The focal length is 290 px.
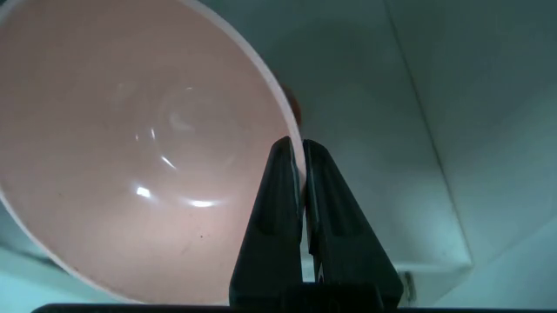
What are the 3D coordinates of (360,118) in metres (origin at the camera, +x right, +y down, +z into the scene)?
(0.090, -0.040, 0.300)

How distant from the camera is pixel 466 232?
0.678 feet

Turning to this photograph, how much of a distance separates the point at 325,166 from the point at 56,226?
139 mm

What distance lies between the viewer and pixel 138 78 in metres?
0.147

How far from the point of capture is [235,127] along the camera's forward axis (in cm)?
14.9

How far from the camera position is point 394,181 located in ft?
0.805

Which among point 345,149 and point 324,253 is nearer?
point 324,253

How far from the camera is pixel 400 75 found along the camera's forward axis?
334mm

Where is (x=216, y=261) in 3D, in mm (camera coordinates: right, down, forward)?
(-31, 54, 145)

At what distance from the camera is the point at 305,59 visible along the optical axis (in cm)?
38.5

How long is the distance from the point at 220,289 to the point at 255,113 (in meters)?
0.086

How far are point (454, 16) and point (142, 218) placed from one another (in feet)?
0.840

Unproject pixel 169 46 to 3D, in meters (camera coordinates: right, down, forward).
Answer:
(-0.049, -0.051, 0.131)

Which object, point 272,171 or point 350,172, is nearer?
point 272,171

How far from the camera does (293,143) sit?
9.7 cm

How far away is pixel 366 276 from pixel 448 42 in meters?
0.225

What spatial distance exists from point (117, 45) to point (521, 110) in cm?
20.1

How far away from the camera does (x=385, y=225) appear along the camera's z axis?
0.221m

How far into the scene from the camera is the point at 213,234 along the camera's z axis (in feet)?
0.509

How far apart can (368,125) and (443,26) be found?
10.6 cm

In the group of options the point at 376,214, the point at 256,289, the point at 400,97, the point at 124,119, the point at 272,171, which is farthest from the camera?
the point at 400,97

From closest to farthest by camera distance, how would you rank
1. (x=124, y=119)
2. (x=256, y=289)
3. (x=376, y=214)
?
(x=256, y=289) < (x=124, y=119) < (x=376, y=214)

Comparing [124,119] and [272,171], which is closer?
[272,171]
